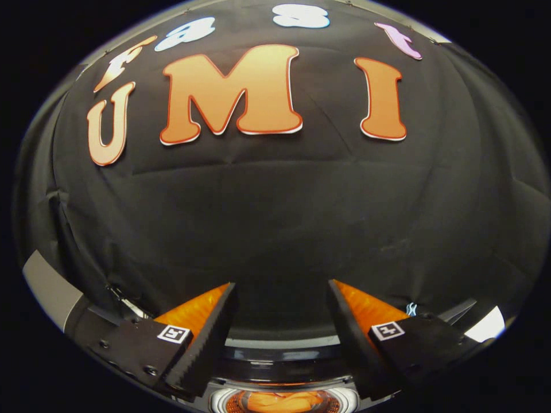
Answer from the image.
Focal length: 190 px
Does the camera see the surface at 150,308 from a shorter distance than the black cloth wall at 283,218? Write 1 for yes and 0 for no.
0
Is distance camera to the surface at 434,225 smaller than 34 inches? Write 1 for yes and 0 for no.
1
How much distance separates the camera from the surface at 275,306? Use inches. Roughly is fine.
26 inches
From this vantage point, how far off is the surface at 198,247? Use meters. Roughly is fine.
0.54 meters
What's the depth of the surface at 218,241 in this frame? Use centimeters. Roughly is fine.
53 centimeters
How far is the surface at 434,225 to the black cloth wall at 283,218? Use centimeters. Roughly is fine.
62 centimeters
